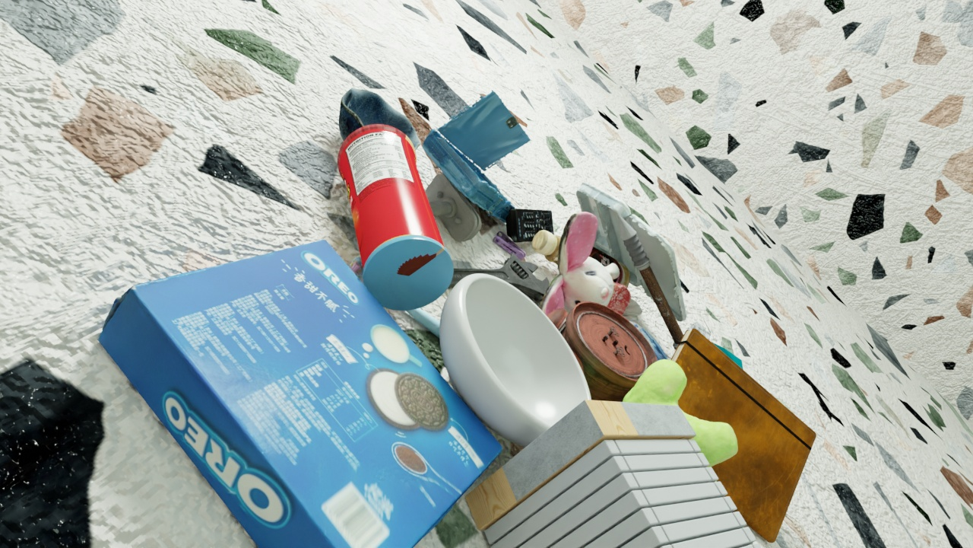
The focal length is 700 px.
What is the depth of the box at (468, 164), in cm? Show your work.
Opposite edges: (430, 133), (504, 221)
True size across the view: about 14.7 cm
Apparent size = sqrt((504 - 430)^2 + (221 - 133)^2) = 115 px
Depth = focal length * true size / apparent size = 700 * 14.7 / 115 = 89.5 cm
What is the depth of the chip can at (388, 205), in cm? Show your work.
Opposite edges: (359, 128), (419, 307)
True size across the view: about 18.9 cm
Apparent size = sqrt((419 - 359)^2 + (307 - 128)^2) = 189 px
Depth = focal length * true size / apparent size = 700 * 18.9 / 189 = 70.0 cm
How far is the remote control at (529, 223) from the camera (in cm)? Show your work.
Opposite edges: (506, 226), (553, 226)
True size across the view: about 6.8 cm
Apparent size = 553 - 506 = 47 px
Depth = focal length * true size / apparent size = 700 * 6.8 / 47 = 101.3 cm
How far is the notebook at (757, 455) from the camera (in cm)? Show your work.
Opposite edges: (692, 329), (772, 541)
True size across the view: about 28.7 cm
Apparent size = sqrt((772 - 692)^2 + (541 - 329)^2) = 227 px
Depth = focal length * true size / apparent size = 700 * 28.7 / 227 = 88.5 cm
